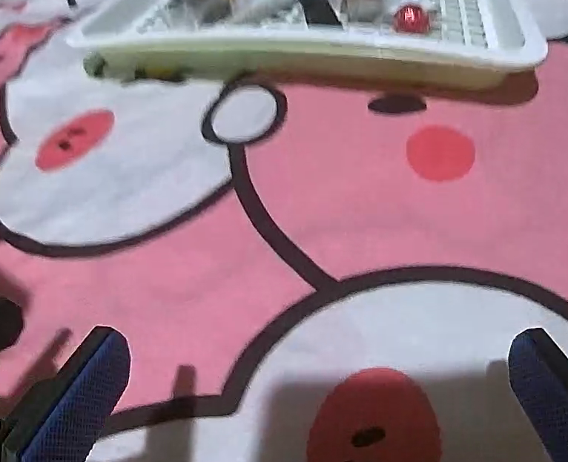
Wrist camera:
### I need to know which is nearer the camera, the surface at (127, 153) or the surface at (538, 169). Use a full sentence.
Between the surface at (127, 153) and the surface at (538, 169), the one more in the foreground is the surface at (538, 169).

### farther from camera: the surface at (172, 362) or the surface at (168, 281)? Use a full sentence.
Of the surface at (172, 362) and the surface at (168, 281), the more distant from the viewpoint is the surface at (168, 281).

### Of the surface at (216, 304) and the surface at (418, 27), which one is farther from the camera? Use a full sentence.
Between the surface at (418, 27) and the surface at (216, 304), the more distant from the lens is the surface at (418, 27).

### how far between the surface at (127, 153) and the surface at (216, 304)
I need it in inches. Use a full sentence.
The estimated distance from the surface at (216, 304) to the surface at (127, 153) is 4.4 inches.

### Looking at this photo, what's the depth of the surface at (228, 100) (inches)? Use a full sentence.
The camera is separated from the surface at (228, 100) by 10.1 inches.

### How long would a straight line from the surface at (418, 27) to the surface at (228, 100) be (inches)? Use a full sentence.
The Euclidean distance from the surface at (418, 27) to the surface at (228, 100) measures 5.0 inches.

